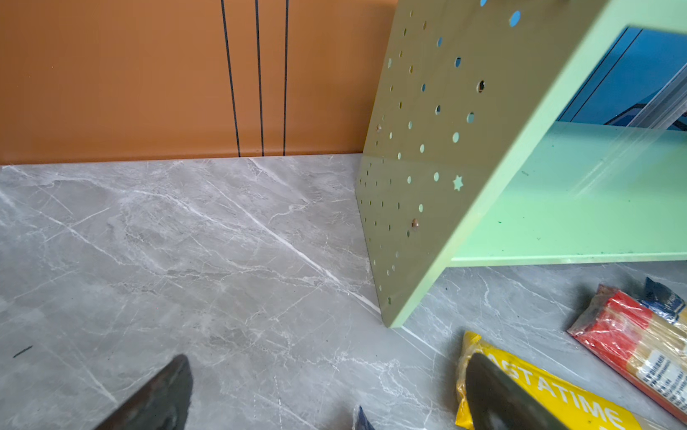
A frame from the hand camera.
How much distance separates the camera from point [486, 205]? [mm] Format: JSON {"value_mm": 161}
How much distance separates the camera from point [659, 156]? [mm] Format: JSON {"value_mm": 364}
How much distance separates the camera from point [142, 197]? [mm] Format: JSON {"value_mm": 346}
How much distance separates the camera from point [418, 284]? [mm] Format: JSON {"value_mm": 225}
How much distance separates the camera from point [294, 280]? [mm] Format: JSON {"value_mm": 313}
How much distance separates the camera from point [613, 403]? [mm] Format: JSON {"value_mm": 272}
